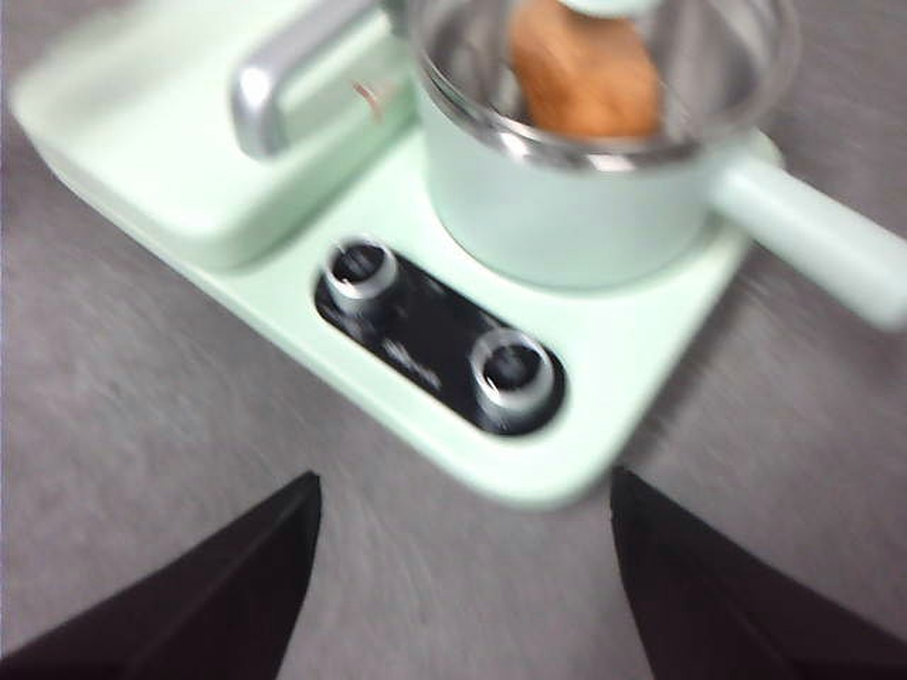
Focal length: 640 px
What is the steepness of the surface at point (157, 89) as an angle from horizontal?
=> 1°
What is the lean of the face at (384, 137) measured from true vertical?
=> 7°
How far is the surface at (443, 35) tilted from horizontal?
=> 69°
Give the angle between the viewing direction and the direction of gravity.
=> 30°
